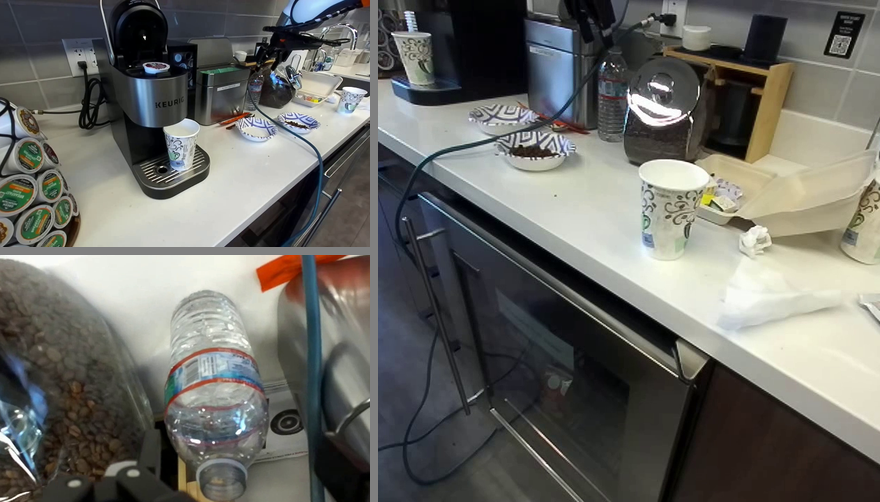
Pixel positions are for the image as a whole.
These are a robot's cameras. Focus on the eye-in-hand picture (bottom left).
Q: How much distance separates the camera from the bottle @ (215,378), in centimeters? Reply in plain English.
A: 21.7 cm, roughly.
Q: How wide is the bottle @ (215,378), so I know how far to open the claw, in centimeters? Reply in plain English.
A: Close to 6.8 cm.
